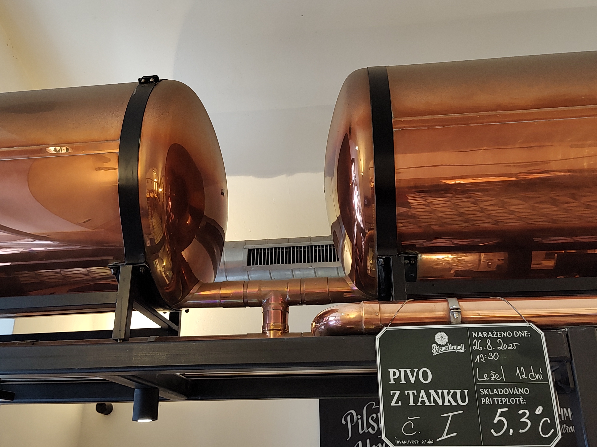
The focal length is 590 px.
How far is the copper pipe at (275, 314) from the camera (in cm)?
194.2
